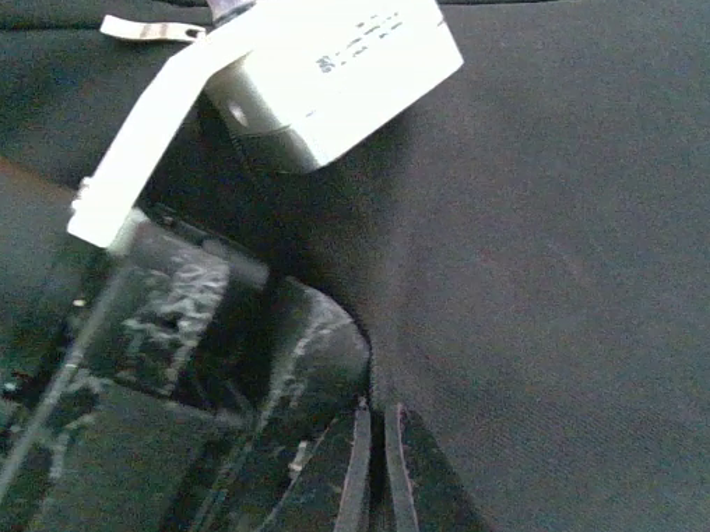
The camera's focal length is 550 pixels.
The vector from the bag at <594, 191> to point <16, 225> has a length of 17.5 centimetres.
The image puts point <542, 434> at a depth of 17.4 centimetres.
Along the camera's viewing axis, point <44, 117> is 20.6 centimetres out.
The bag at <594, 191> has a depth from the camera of 19.2 centimetres.
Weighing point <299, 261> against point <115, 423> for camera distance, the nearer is point <115, 423>.
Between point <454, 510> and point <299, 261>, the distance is 12.7 centimetres.
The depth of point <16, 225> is 9.1 centimetres.
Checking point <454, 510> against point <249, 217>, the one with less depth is point <454, 510>.
